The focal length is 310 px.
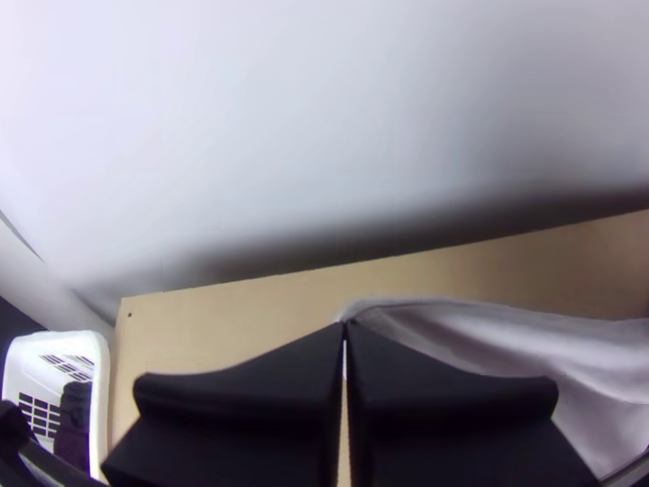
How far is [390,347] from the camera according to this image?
72 mm

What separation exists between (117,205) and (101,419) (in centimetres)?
29.3

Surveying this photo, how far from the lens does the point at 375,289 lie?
0.295 meters

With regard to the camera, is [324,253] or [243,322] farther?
[324,253]

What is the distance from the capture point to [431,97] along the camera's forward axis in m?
0.285

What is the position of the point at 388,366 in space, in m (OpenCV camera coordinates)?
(0.013, 0.025, 0.059)

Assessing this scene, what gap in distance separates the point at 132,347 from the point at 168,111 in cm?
26.8

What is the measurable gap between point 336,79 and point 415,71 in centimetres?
7.7

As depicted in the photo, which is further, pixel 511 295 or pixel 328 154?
pixel 328 154

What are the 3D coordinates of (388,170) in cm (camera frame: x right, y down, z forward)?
(7.6, -8.8, 36.2)

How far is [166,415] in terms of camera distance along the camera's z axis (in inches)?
1.49

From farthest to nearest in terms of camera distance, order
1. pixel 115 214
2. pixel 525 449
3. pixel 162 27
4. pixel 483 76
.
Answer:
pixel 115 214 > pixel 483 76 > pixel 162 27 > pixel 525 449

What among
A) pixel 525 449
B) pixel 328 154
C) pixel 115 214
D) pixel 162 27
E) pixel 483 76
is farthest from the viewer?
pixel 115 214

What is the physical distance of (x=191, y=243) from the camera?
0.449m

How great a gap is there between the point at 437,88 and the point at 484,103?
61mm

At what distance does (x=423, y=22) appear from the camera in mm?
220

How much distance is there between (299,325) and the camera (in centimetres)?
28.7

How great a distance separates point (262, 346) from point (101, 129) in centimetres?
31.4

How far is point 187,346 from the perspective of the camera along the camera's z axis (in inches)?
11.48

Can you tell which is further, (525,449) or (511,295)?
(511,295)

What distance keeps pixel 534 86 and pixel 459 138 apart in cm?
11.6

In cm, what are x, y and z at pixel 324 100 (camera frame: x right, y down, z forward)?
(-0.1, -14.3, 28.8)

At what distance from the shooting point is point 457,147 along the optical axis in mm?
334
